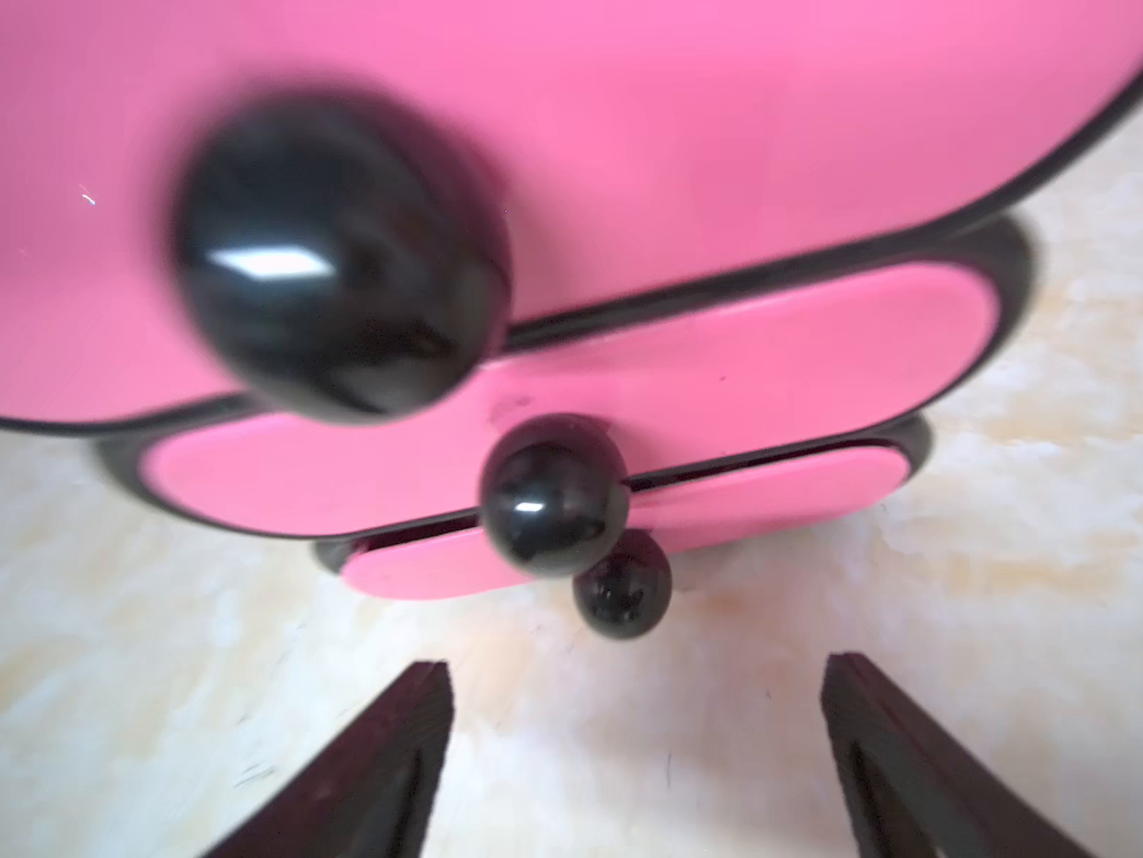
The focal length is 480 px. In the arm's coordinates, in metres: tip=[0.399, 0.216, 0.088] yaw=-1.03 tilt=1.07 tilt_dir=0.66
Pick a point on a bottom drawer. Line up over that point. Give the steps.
Bottom drawer: at (791, 492)
Where the gripper would land: (681, 725)
Offset right in the image: about 0.040 m
Offset up in the image: about 0.049 m
Image right, in the arm's axes = (cos(yaw), sin(yaw)) = (cos(-1.03), sin(-1.03)) = (0.515, -0.857)
Image up, in the arm's axes = (-sin(yaw), cos(yaw)) = (0.857, 0.515)
Move = offset right * image right + offset up * image up = 0.040 * (0.515, -0.857) + 0.049 * (0.857, 0.515) = (0.063, -0.009) m
Goal = tip + move = (0.399, 0.216) + (0.063, -0.009) = (0.462, 0.207) m
Distance to move = sqrt(0.063^2 + (-0.009)^2) = 0.064 m
Lined up to begin with (within 0.02 m)? 0.064 >= 0.02, so no
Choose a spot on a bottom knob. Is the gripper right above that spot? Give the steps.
Bottom knob: at (624, 588)
Where the gripper would land: (681, 725)
Offset right in the image: about -0.008 m
Offset up in the image: about 0.027 m
Image right, in the arm's axes = (cos(yaw), sin(yaw)) = (cos(-1.03), sin(-1.03)) = (0.515, -0.857)
Image up, in the arm's axes = (-sin(yaw), cos(yaw)) = (0.857, 0.515)
Move = offset right * image right + offset up * image up = -0.008 * (0.515, -0.857) + 0.027 * (0.857, 0.515) = (0.019, 0.021) m
Goal = tip + move = (0.399, 0.216) + (0.019, 0.021) = (0.418, 0.237) m
Distance to move = sqrt(0.019^2 + 0.021^2) = 0.028 m
Lined up (within 0.02 m)? 0.028 >= 0.02, so no
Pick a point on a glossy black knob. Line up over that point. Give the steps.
Glossy black knob: at (338, 248)
Where the gripper would land: (681, 725)
Offset right in the image: about -0.014 m
Offset up in the image: about 0.028 m
Image right, in the arm's axes = (cos(yaw), sin(yaw)) = (cos(-1.03), sin(-1.03)) = (0.515, -0.857)
Image up, in the arm's axes = (-sin(yaw), cos(yaw)) = (0.857, 0.515)
Move = offset right * image right + offset up * image up = -0.014 * (0.515, -0.857) + 0.028 * (0.857, 0.515) = (0.017, 0.026) m
Goal = tip + move = (0.399, 0.216) + (0.017, 0.026) = (0.416, 0.242) m
Distance to move = sqrt(0.017^2 + 0.026^2) = 0.031 m
Lined up to begin with (within 0.02 m)? 0.031 >= 0.02, so no
